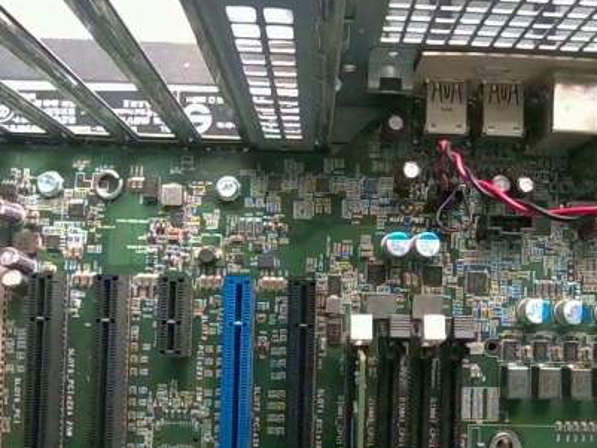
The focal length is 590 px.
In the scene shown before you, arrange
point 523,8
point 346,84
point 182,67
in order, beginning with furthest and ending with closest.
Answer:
point 182,67 > point 346,84 > point 523,8

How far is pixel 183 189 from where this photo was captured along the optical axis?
198mm

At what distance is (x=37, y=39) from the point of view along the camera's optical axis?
12.8cm

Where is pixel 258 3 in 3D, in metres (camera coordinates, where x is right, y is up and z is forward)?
(-0.007, 0.037, 0.103)

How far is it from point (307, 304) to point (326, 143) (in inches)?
2.05

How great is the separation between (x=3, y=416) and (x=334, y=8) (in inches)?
6.49

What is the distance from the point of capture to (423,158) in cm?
19.6

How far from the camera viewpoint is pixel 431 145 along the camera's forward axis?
0.636 feet

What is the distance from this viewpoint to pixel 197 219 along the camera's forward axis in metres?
0.197

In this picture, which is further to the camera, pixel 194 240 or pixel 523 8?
pixel 194 240

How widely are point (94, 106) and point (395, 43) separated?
8.4 centimetres

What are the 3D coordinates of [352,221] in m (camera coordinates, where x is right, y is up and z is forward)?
(0.018, 0.001, 0.196)

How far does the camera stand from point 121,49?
127 millimetres

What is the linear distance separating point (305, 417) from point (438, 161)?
0.093 meters

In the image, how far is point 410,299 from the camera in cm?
19.1

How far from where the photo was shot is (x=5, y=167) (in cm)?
20.1

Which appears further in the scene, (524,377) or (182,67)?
(182,67)

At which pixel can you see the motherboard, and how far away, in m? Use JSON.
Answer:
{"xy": [304, 289], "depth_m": 0.185}
